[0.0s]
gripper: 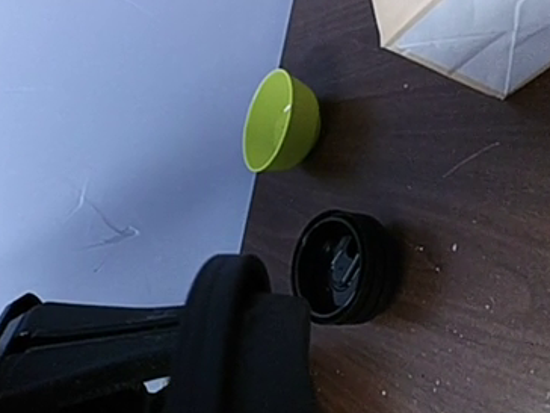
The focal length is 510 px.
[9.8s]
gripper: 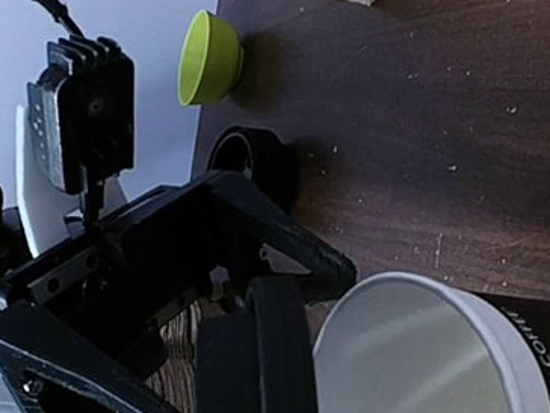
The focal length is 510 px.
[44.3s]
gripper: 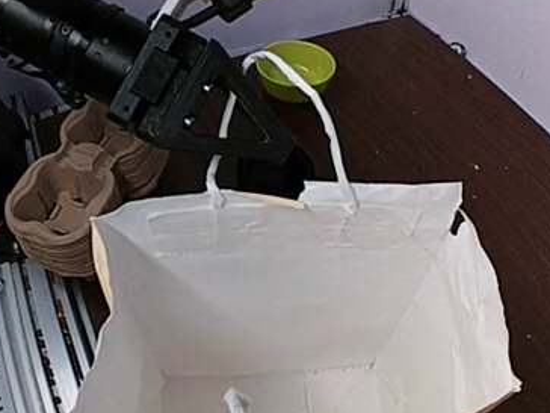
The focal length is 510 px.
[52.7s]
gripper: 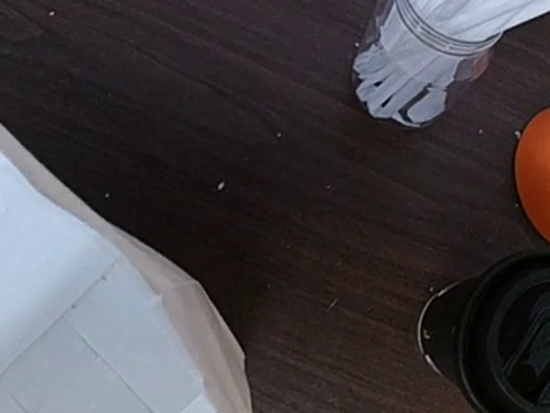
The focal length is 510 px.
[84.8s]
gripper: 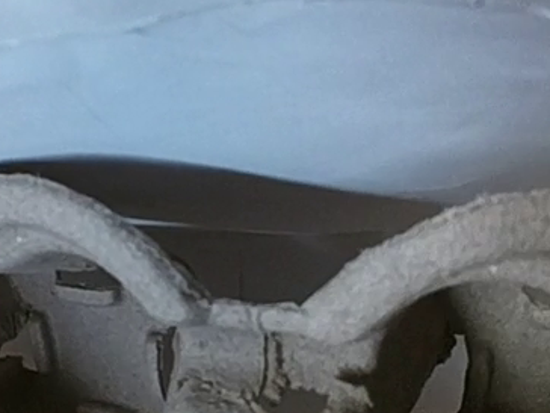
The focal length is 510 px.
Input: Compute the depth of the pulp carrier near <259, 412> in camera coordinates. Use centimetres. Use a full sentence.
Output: Seen from the camera, the pulp carrier near <259, 412> lies at a depth of 7 centimetres.
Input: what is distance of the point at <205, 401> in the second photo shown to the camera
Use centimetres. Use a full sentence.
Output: The point at <205, 401> in the second photo shown is at a depth of 9 centimetres.
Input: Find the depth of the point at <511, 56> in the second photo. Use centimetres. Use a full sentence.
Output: Measured from the camera, the point at <511, 56> in the second photo is 23 centimetres away.
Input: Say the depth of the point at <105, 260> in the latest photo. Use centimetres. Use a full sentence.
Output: As far as I can tell, the point at <105, 260> in the latest photo is 7 centimetres from the camera.
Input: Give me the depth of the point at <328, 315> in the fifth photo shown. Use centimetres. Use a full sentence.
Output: The camera is separated from the point at <328, 315> in the fifth photo shown by 7 centimetres.
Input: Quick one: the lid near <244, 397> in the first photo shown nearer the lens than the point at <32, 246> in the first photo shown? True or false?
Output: true
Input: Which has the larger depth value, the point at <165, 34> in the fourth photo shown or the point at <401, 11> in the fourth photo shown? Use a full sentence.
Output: Of the point at <165, 34> in the fourth photo shown and the point at <401, 11> in the fourth photo shown, the more remote from the camera is the point at <165, 34> in the fourth photo shown.
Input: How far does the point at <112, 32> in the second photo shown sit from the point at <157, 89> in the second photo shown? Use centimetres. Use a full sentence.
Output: The point at <157, 89> in the second photo shown and the point at <112, 32> in the second photo shown are 11 centimetres apart.
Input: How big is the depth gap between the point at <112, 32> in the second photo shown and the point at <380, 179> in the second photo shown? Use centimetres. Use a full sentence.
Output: Taking the point at <380, 179> in the second photo shown as the reference, the point at <112, 32> in the second photo shown is farther away by 37 centimetres.
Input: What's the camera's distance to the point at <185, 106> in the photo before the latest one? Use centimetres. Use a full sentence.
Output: Relative to the camera, the point at <185, 106> in the photo before the latest one sits at a depth of 35 centimetres.
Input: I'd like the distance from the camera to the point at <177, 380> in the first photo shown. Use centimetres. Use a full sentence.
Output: Looking through the camera, the point at <177, 380> in the first photo shown is about 8 centimetres away.
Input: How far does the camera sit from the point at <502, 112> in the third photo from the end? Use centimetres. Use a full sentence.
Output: Measured from the camera, the point at <502, 112> in the third photo from the end is 75 centimetres away.
